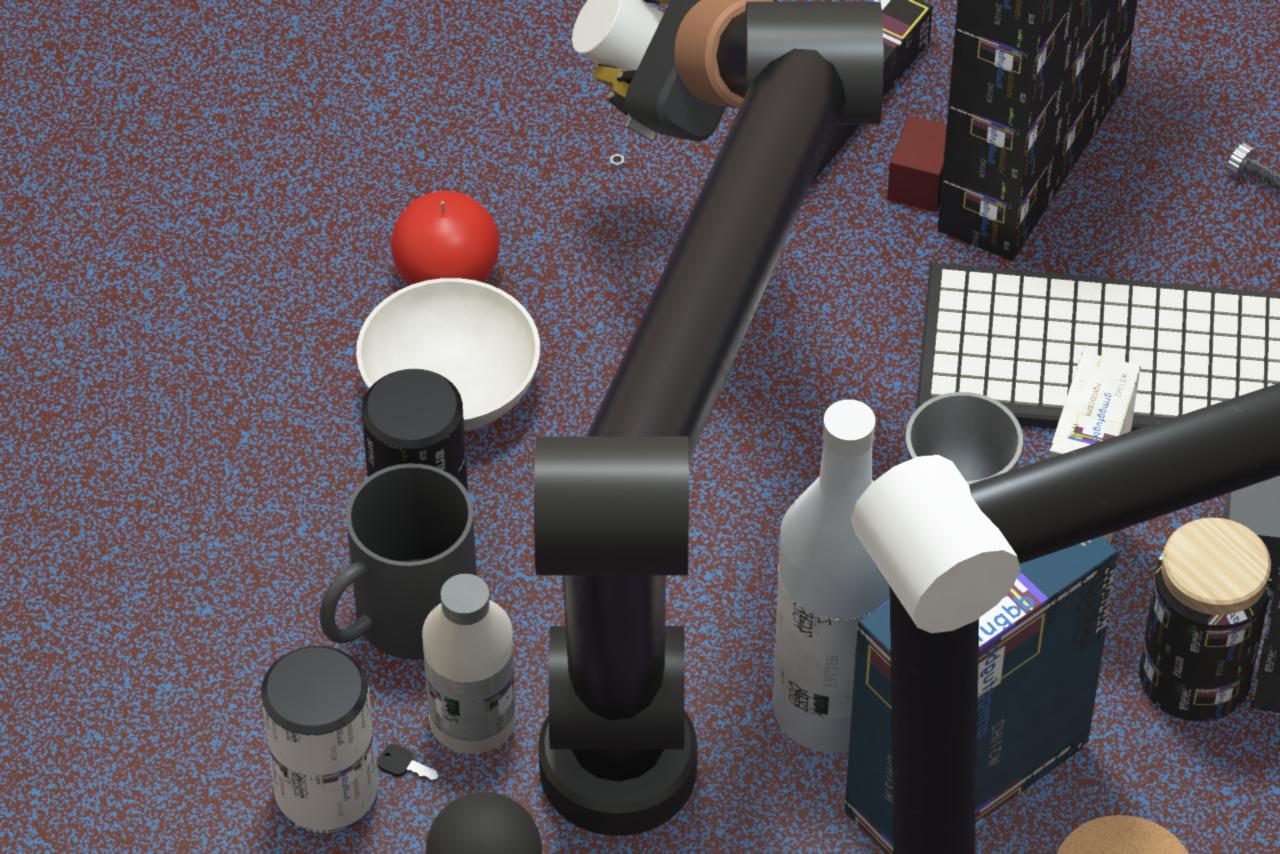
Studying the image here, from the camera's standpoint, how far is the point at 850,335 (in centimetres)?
277.4

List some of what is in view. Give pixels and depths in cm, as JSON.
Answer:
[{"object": "key", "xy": [403, 763], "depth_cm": 255.5}, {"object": "mug", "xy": [401, 556], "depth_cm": 264.8}]

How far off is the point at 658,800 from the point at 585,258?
0.475 m

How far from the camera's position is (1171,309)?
9.086 ft

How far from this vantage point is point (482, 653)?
248.5cm

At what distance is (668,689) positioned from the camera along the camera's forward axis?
244.0cm

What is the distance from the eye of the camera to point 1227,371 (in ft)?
8.965

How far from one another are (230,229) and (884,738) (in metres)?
0.686

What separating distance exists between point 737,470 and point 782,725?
0.693 feet

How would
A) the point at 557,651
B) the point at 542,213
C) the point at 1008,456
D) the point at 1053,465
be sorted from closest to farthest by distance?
the point at 1053,465 → the point at 557,651 → the point at 1008,456 → the point at 542,213

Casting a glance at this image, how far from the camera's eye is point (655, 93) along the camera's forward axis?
2.574 meters

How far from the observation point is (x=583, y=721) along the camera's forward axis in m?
2.445

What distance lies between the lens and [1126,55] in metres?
2.882

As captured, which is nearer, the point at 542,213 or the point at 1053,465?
the point at 1053,465

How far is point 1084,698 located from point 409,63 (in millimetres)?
756

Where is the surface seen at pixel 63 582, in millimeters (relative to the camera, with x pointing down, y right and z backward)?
(103, -383, -2647)

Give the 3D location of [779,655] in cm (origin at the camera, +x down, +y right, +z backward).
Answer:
(14.5, 8.8, -252.1)
